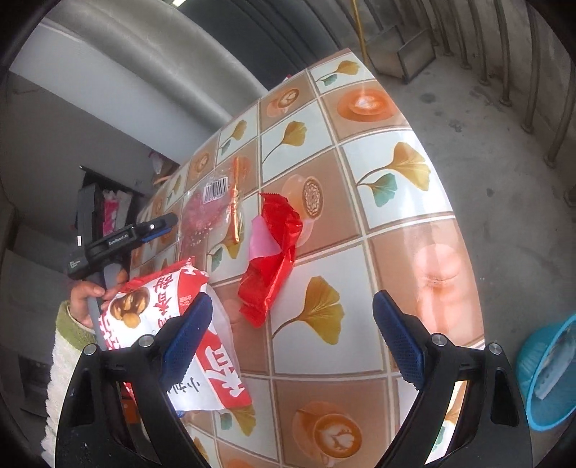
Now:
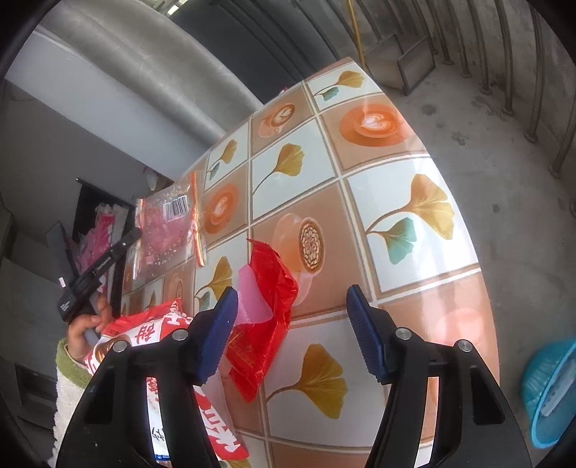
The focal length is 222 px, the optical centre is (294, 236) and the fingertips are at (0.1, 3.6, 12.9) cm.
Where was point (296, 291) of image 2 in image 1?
[300, 230]
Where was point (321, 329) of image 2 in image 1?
[321, 263]
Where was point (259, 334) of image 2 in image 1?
[269, 269]
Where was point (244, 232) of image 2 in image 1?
[255, 193]
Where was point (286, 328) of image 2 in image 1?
[291, 265]
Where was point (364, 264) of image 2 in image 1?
[355, 209]
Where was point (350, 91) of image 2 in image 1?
[347, 78]
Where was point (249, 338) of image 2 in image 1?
[260, 273]
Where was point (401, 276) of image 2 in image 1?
[385, 216]
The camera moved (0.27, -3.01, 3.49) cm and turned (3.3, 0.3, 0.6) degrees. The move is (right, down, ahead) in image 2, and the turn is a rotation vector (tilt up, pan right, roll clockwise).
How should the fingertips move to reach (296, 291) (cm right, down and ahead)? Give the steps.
In image 1: (300, 230)
Lens distortion: small
Without the rotation = (300, 230) rotated by (-3.3, -0.3, -0.6) degrees = (299, 243)
Parallax in y = 243 − 291 = -48 px
Pixels from centre = 243 − 236 = 7 px
Depth = (focal length × move down − pixels from centre × move ahead) ÷ parallax = (222 × (-3.01) − 7 × 3.49) ÷ (-48) = (-668.22 − 24.43) ÷ (-48) = -692.65 ÷ (-48) = 14.4 cm
Right of the camera = (x − centre x) × depth ÷ focal length = (296 − 294) × 14.4 ÷ 222 = 0.1 cm
Down from the camera = (y − centre y) × depth ÷ focal length = (291 − 236) × 14.4 ÷ 222 = 3.6 cm
From the fingertips = (right, down, depth) − fingertips = (0.1, 3.6, 14.4) − (0.1, 3.6, 12.9) = (0.0, 0.0, 1.5) cm
Between the fingers? maybe
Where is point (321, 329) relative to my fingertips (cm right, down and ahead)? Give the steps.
In image 1: (321, 263)
Lens distortion: too large to triangulate
Depth ≈ 13.5 cm
Right of the camera ≈ 1.7 cm
Down from the camera ≈ 6.1 cm
From the fingertips = (right, down, depth) − fingertips = (1.7, 6.1, 13.5) − (0.1, 3.6, 12.9) = (1.6, 2.5, 0.6) cm
Between the fingers? no
